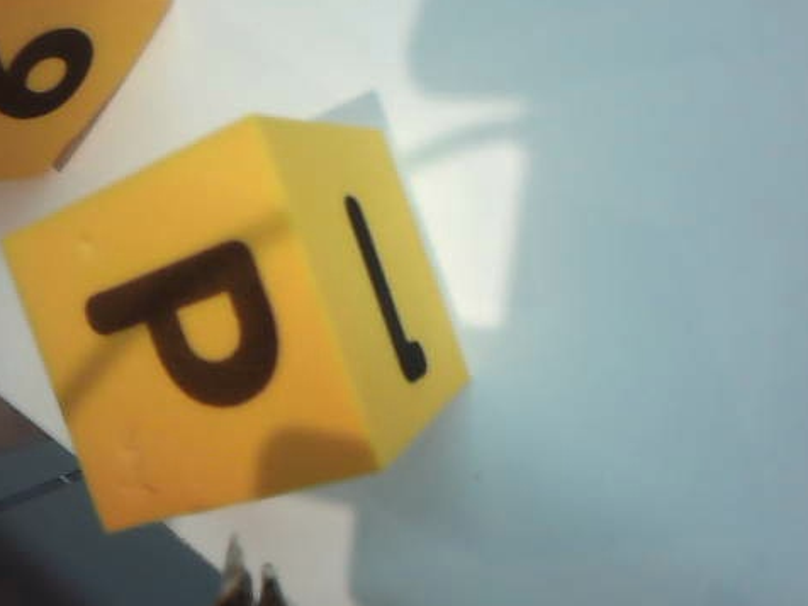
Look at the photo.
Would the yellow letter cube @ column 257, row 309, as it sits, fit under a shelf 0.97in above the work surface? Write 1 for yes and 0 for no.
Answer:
0
